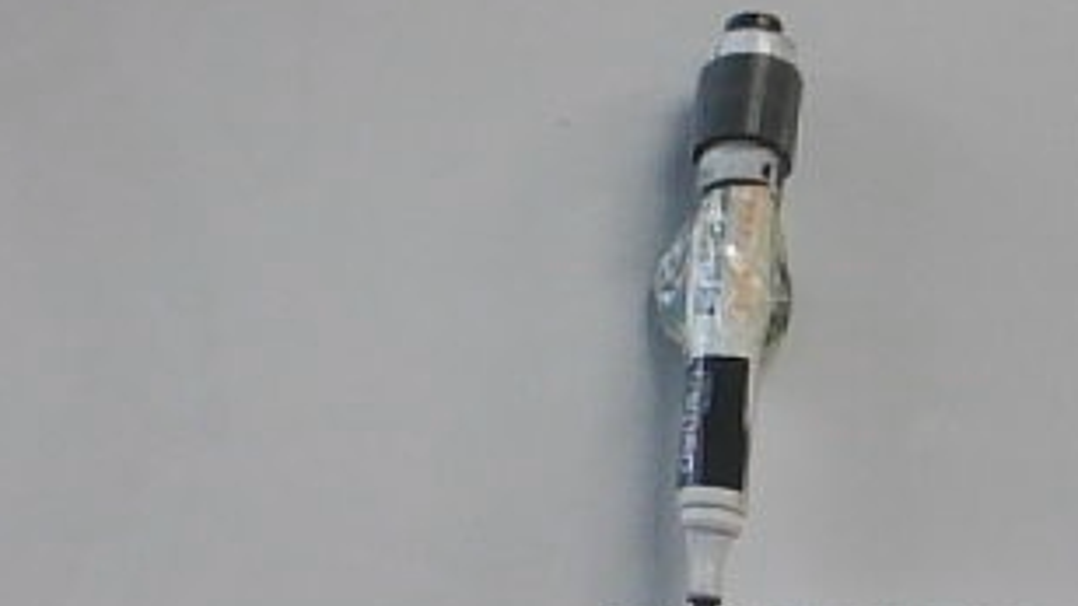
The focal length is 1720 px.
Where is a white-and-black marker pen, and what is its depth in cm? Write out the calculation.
Location: (722, 271)
Opposite edges: (664, 320), (783, 326)
Apparent size = sqrt((783 - 664)^2 + (326 - 320)^2) = 119 px
True size ≈ 2.6 cm
Depth = focal length * true size / apparent size = 1720 * 2.6 / 119 = 37.6 cm
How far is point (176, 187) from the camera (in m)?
0.396
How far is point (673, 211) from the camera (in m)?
0.394
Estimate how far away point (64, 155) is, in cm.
39.8
